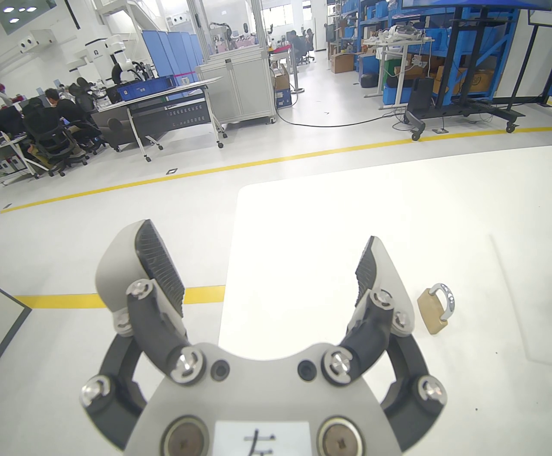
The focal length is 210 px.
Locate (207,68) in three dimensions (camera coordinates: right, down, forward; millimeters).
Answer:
(-787, -2052, 2574)

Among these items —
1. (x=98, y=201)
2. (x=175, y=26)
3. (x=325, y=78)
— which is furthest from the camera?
(x=175, y=26)

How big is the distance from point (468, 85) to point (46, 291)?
4209mm

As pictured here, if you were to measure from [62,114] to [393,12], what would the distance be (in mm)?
5695

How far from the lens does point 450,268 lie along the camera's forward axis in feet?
0.950

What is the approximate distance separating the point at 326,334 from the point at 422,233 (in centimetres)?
23.7

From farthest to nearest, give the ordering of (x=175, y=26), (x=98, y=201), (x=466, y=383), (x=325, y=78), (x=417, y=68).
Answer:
(x=175, y=26), (x=325, y=78), (x=417, y=68), (x=98, y=201), (x=466, y=383)

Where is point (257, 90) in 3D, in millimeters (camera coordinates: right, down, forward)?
(-150, -1887, 2778)

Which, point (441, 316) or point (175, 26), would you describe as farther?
point (175, 26)

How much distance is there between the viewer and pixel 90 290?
1.302 m

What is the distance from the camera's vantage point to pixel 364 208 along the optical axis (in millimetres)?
402

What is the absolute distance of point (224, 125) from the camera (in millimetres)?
3253

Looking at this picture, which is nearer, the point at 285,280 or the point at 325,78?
the point at 285,280

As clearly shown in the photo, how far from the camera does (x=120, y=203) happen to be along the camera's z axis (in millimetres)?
2068

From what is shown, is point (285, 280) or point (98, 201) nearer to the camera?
point (285, 280)

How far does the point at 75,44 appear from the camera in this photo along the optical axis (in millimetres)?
4234

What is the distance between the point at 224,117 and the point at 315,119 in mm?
1308

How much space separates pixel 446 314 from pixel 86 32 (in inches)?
302.00

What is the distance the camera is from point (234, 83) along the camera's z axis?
106.77 inches

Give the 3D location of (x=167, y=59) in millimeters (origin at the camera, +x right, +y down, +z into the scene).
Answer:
(-2723, -4541, 5286)

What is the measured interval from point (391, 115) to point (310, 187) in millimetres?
2780

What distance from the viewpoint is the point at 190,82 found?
2706 mm

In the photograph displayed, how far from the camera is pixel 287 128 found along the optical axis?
2697mm
